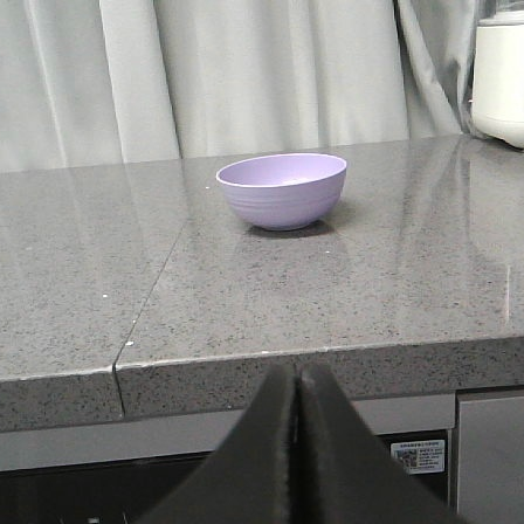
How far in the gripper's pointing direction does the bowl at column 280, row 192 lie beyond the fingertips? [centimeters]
42.1

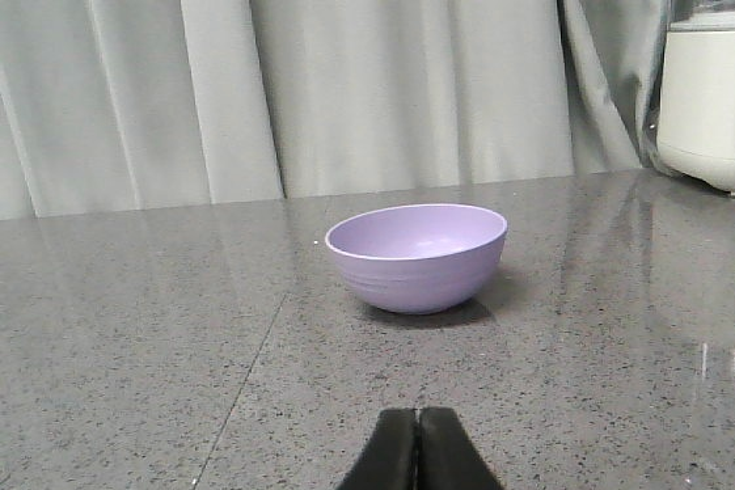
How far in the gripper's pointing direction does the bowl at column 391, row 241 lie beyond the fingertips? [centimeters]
41.2

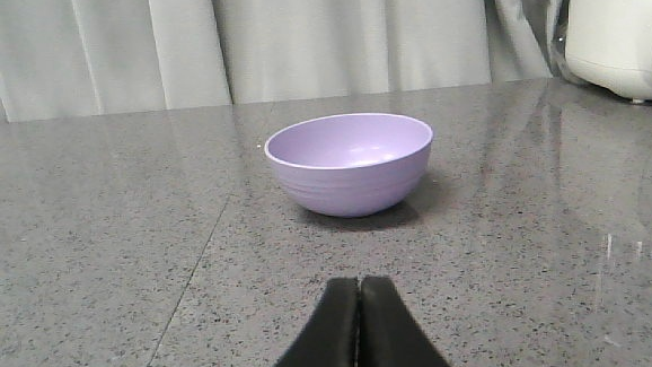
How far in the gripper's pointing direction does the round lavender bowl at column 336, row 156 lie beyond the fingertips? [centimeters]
37.4

